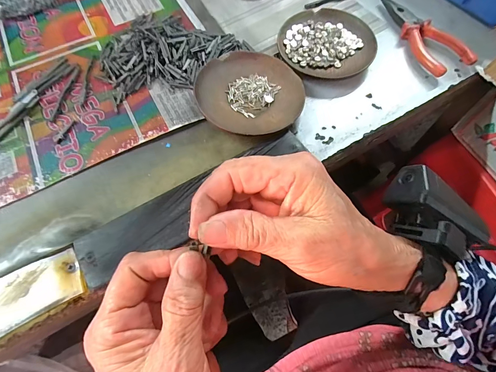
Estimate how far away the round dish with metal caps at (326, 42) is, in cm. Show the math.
Endpoints: (277, 43), (377, 43)
True span ≈ 12.2 cm
Apparent span = 377 − 277 = 100 px
Focal length ≈ 290 px
Depth = focal length × true span / apparent span = 290 × 12.2 / 100 = 35.4 cm
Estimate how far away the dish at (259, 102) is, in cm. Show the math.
Endpoints: (193, 93), (305, 93)
True span ≈ 12.1 cm
Apparent span = 305 − 193 = 112 px
Depth = focal length × true span / apparent span = 290 × 12.1 / 112 = 31.3 cm
